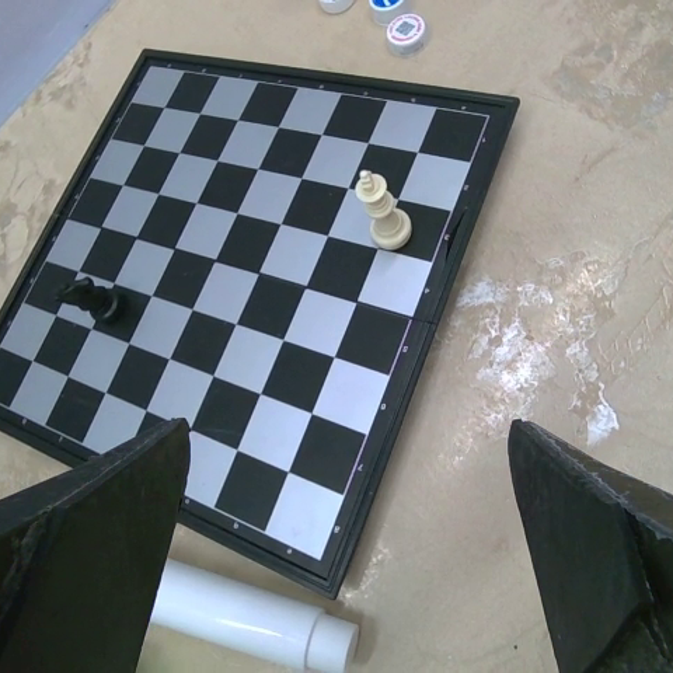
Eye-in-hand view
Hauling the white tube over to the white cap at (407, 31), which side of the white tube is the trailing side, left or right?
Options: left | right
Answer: left
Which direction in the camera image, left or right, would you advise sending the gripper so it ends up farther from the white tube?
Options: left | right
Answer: right
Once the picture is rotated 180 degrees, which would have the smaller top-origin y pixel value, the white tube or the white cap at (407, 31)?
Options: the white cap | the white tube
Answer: the white tube
